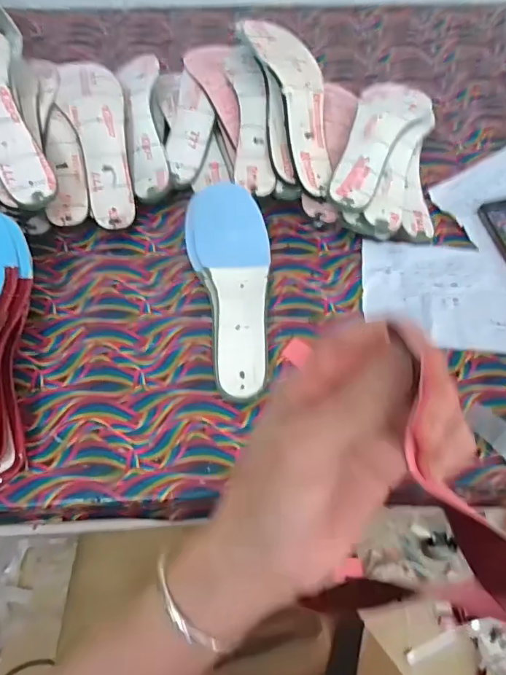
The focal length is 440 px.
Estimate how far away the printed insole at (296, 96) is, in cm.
49.9
